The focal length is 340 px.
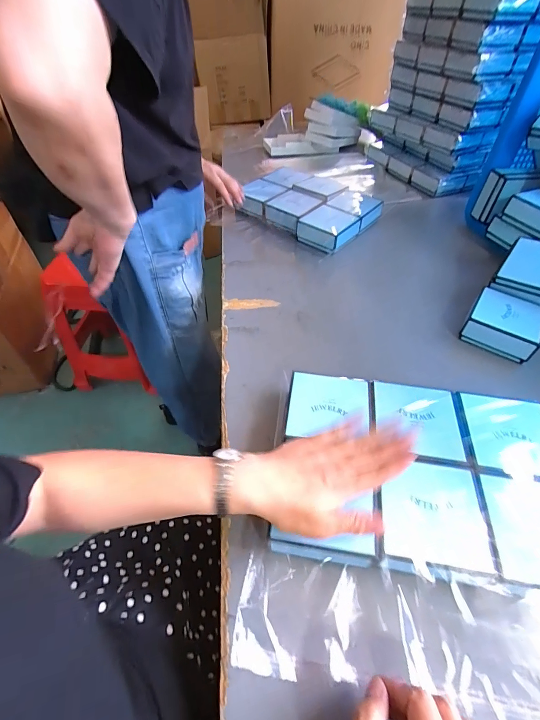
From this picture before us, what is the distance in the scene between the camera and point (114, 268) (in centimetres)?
50.7

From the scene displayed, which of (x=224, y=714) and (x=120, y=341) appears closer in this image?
(x=224, y=714)

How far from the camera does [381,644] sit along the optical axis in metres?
0.300

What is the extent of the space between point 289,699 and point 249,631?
5.7 centimetres

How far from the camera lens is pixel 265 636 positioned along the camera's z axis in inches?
11.46

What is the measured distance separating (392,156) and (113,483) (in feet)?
3.949

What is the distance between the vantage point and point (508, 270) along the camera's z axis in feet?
1.840

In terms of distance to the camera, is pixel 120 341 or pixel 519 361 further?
pixel 120 341

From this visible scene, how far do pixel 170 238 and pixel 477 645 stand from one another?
2.163 ft

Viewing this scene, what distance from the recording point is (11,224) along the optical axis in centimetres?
130.1

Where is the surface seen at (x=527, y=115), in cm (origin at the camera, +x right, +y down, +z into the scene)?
(51.3, -48.7, 67.6)

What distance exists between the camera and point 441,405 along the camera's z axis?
0.405 meters

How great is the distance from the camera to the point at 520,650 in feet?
0.956

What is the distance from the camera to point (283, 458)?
0.329 metres

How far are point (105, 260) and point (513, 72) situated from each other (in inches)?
39.77

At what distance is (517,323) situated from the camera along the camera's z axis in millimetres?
519

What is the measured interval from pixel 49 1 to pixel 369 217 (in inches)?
25.87

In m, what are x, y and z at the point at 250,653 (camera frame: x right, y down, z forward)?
(-0.016, 0.239, 0.276)

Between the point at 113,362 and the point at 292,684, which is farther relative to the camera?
the point at 113,362

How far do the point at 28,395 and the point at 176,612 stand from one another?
1.372 metres

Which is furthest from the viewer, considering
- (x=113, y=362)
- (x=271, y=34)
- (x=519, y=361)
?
(x=271, y=34)

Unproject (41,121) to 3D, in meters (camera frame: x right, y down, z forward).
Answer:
(-0.173, -0.181, 0.257)

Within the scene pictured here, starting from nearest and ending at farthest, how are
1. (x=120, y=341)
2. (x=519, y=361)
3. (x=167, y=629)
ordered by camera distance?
(x=167, y=629) → (x=519, y=361) → (x=120, y=341)
